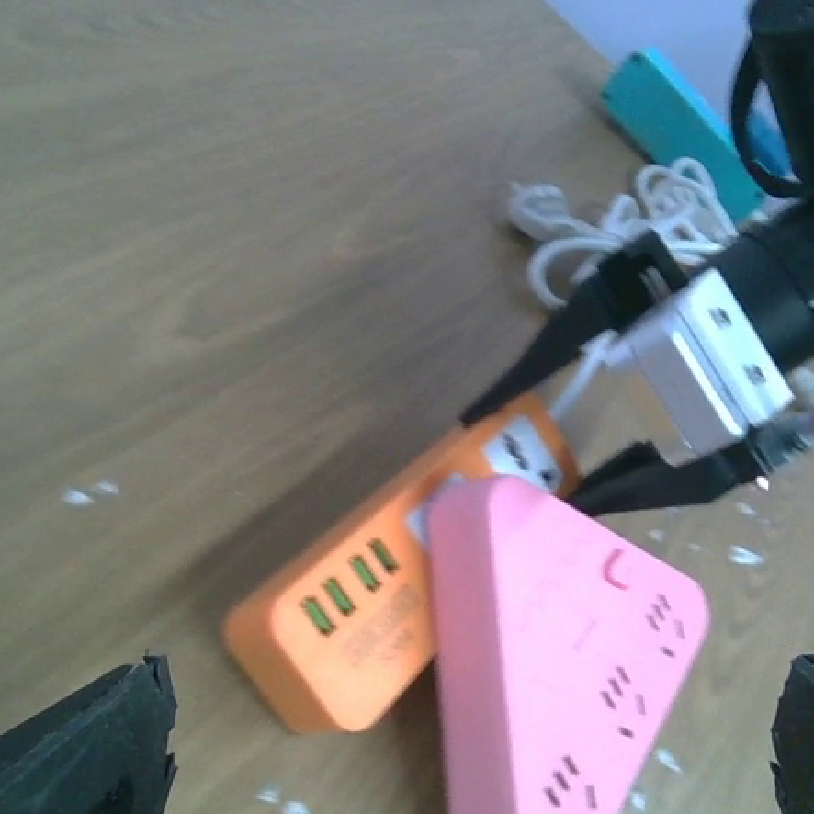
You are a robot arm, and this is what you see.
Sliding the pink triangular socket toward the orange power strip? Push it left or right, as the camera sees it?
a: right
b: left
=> b
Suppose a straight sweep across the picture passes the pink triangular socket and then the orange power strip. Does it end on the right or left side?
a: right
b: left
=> b
